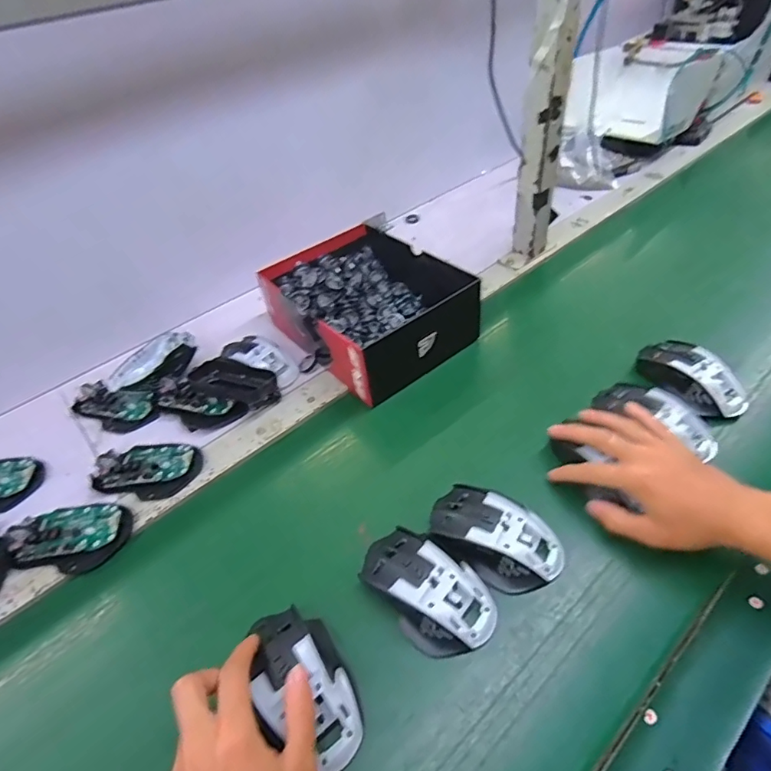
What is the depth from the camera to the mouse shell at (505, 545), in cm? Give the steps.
Opposite edges: (444, 495), (551, 581)
Actual size across the line of sight ≈ 12.1 cm
Size in pixels = √((551 - 444)² + (581 - 495)²) = 137 px
Focal length ≈ 490 px
Depth = focal length · actual size / size in pixels = 490 · 12.1 / 137 = 43.3 cm
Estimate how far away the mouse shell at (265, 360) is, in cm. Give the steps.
Opposite edges: (230, 343), (296, 379)
Actual size across the line of sight ≈ 9.7 cm
Size in pixels = √((296 - 230)² + (379 - 343)²) = 75 px
Depth = focal length · actual size / size in pixels = 490 · 9.7 / 75 = 63.4 cm
